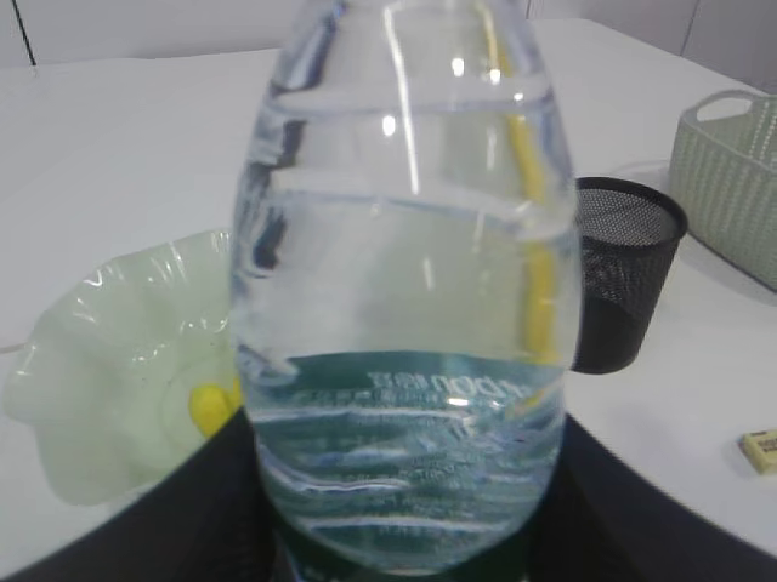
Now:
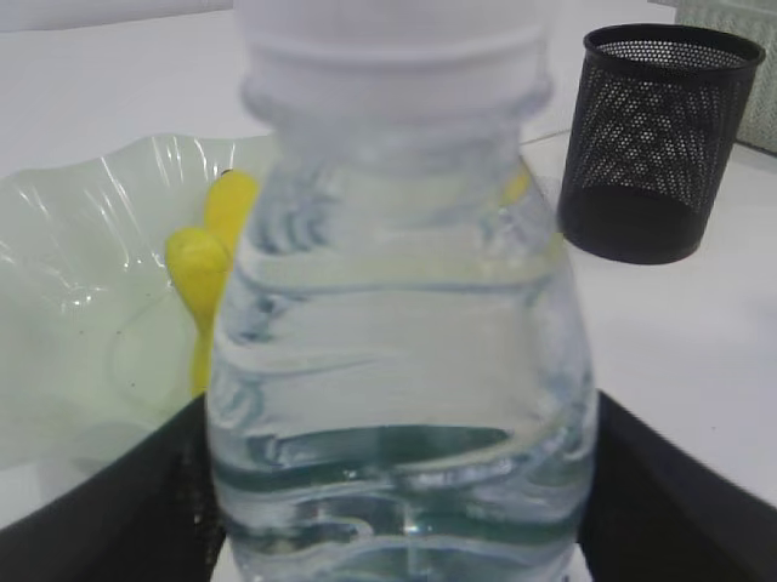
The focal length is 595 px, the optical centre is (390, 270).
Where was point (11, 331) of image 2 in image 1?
[96, 381]
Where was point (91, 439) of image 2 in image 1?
[142, 471]
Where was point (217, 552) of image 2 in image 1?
on the gripper
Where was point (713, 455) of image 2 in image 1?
hidden
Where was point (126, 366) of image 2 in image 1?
[172, 412]
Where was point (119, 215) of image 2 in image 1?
[180, 288]
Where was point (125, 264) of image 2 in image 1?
[181, 327]
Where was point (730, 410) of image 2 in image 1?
hidden
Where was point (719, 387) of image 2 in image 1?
hidden
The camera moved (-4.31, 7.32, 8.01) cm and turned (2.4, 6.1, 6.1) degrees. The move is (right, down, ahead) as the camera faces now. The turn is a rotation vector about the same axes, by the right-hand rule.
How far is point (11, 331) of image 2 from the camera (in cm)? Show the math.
Same point in image 1: (96, 381)
Lens distortion: small
Corrected for the turn = (96, 381) rotated by (-2.4, -6.1, -6.1) degrees = (25, 451)
Parallax in y = 451 - 331 = 120 px
Pixels from centre = 451 - 270 = 181 px
Depth = (focal length × move down - pixels from centre × move ahead) / parallax = (595 × 7.32 - 181 × 8.01) / 120 = (4355.4 - 1449.81) / 120 = 2905.59 / 120 = 24.2 cm
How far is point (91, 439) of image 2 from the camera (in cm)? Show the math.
Same point in image 1: (142, 471)
Lens distortion: small
Corrected for the turn = (142, 471) rotated by (-2.4, -6.1, -6.1) degrees = (85, 541)
Parallax in y = 541 - 439 = 102 px
Pixels from centre = 541 - 270 = 271 px
Depth = (focal length × move down - pixels from centre × move ahead) / parallax = (595 × 7.32 - 271 × 8.01) / 102 = (4355.4 - 2170.71) / 102 = 2184.69 / 102 = 21.4 cm
